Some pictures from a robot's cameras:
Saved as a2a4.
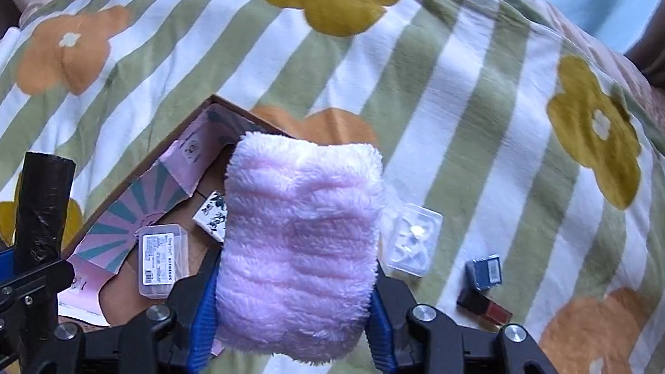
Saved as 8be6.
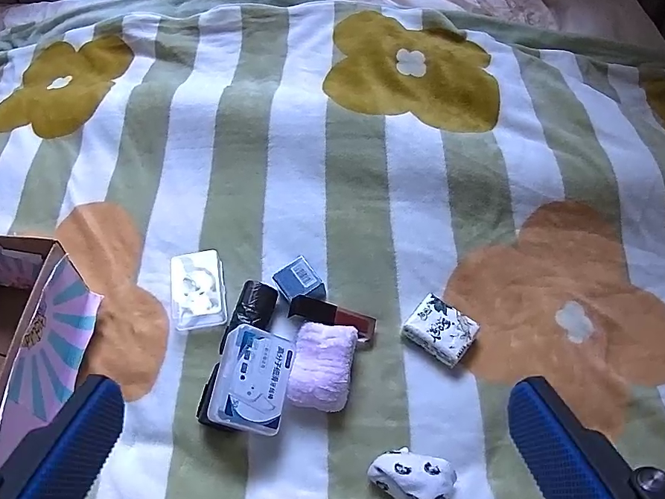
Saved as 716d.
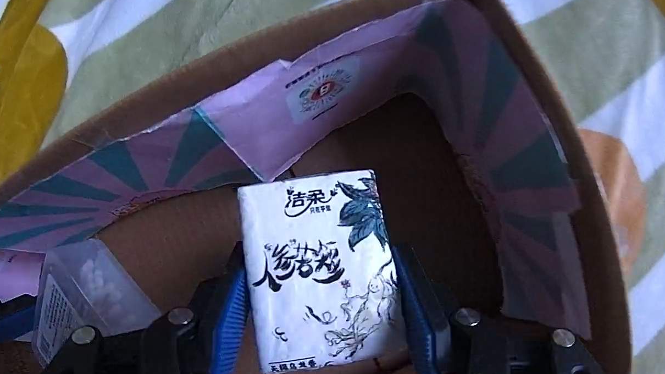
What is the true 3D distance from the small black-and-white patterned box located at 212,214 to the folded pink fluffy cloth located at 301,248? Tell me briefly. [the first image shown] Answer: Somewhere around 29.7 centimeters.
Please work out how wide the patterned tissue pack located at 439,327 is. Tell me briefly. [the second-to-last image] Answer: The patterned tissue pack located at 439,327: about 6.6 centimeters.
